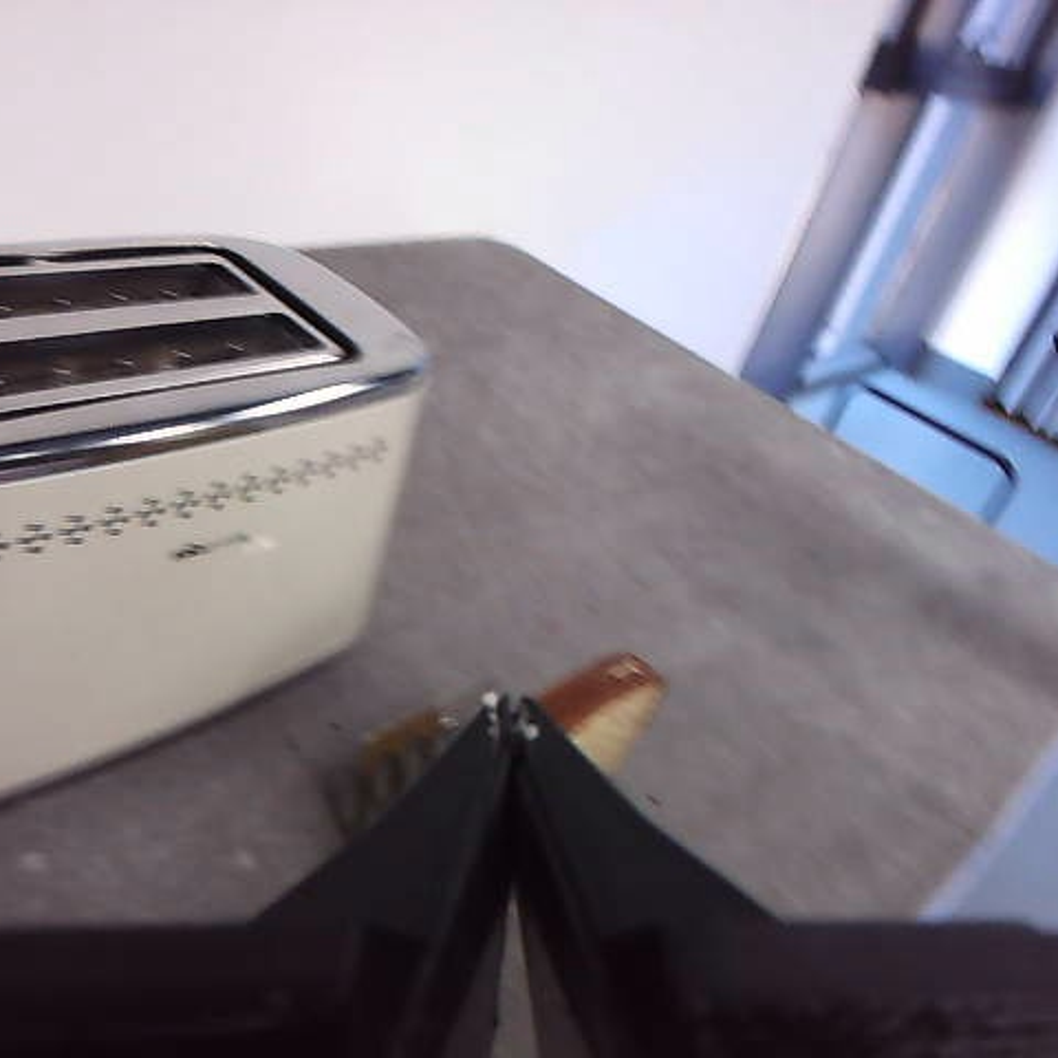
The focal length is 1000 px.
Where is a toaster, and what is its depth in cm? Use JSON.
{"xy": [98, 532], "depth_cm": 34.3}
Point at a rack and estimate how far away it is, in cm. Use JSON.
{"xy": [402, 761], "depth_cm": 45.0}
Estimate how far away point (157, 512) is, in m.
0.355
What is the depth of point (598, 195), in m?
1.241
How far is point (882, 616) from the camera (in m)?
0.699
